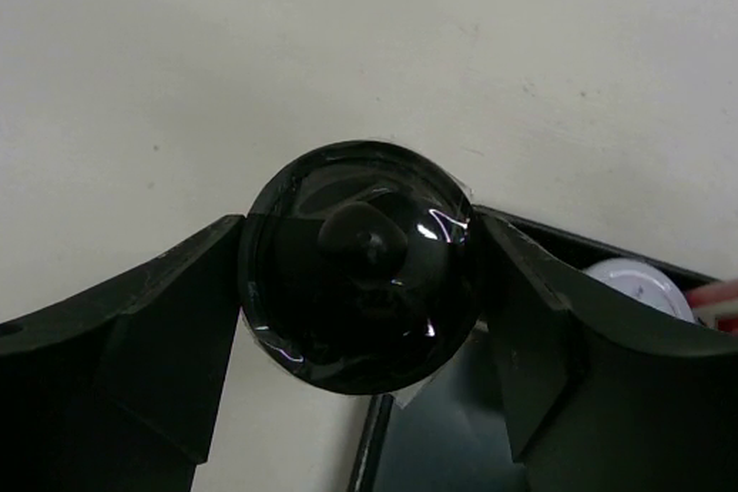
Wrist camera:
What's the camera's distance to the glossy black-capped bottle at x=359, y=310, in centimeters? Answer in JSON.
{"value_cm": 12}
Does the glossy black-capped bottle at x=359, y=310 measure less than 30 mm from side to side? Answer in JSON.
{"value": false}
